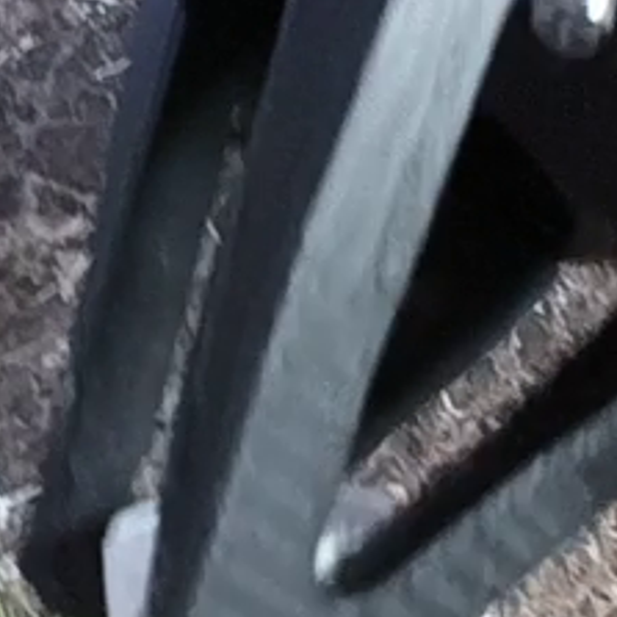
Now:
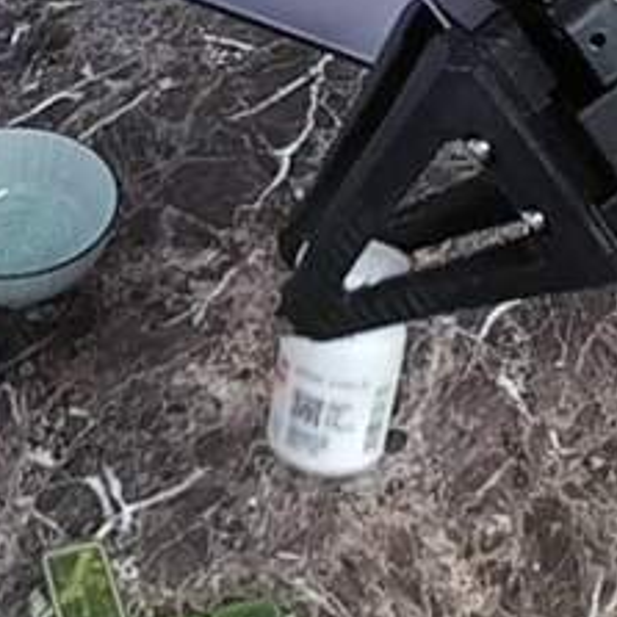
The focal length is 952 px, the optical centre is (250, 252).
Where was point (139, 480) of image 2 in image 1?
[13, 471]
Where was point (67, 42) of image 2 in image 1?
out of view
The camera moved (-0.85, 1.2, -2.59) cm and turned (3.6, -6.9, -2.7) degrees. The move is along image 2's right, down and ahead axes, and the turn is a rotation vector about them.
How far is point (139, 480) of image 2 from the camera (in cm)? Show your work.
Same point in image 1: (13, 471)
Lens distortion: too large to triangulate
Depth by eye ~ 42.9 cm
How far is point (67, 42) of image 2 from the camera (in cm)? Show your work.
Same point in image 1: out of view, so can't triangulate
Depth by eye ~ 67.1 cm
